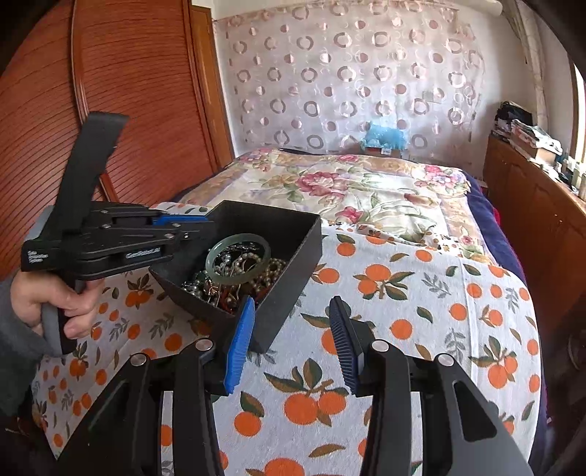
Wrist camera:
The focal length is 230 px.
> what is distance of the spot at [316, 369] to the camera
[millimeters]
It's roughly 160 millimeters from the lens.
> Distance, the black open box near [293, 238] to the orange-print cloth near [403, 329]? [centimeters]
Approximately 14.1 centimeters.
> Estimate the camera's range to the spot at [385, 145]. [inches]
Close to 61.5 inches.
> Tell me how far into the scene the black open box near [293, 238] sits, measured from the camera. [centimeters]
It's 23.5 centimeters away.
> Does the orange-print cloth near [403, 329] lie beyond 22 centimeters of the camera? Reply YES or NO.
NO.
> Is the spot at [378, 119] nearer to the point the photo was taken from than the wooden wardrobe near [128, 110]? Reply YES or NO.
NO.
